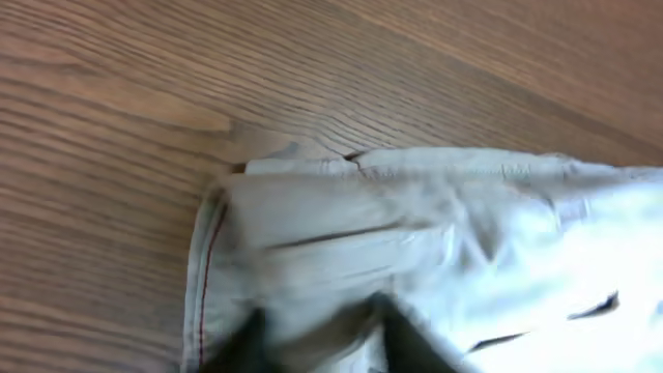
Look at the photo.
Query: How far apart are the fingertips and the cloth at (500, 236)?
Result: 152 mm.
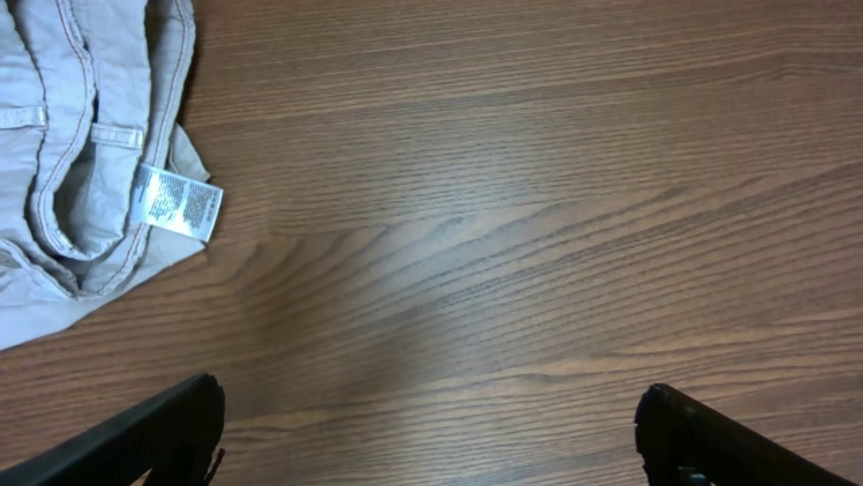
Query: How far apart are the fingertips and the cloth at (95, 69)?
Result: 305 mm.
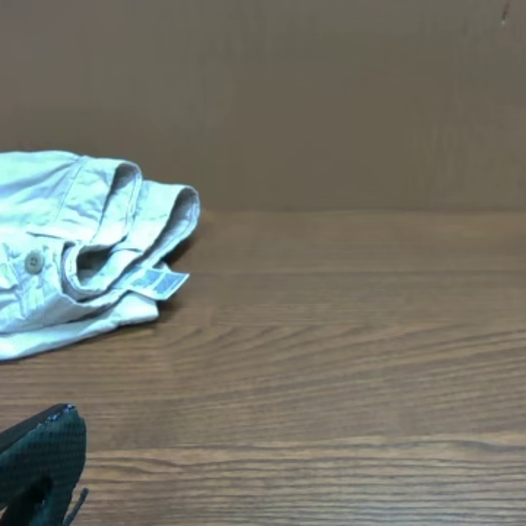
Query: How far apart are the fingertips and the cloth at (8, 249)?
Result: 372 mm.
